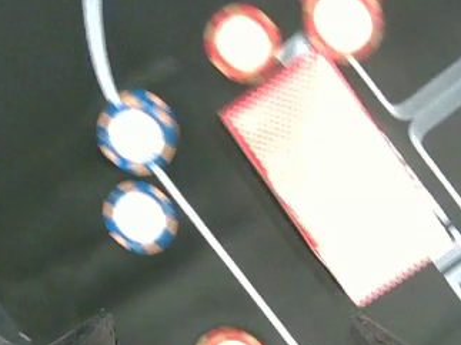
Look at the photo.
Quick one: is the gripper right or left of the blue chip at column 140, row 217 in the frame?
right

The blue chip at column 140, row 217 stays put; if you carried the red chip at column 241, row 36 there, would you move it right or left across the image?
left

In the frame, which way do you look from the blue chip at column 140, row 217 to find the red chip at column 241, row 36: down or up?
up

After the gripper moves 7 cm in its pointing direction, are the fingertips beyond the point level with the blue chip at column 140, row 217? (yes/no)
no

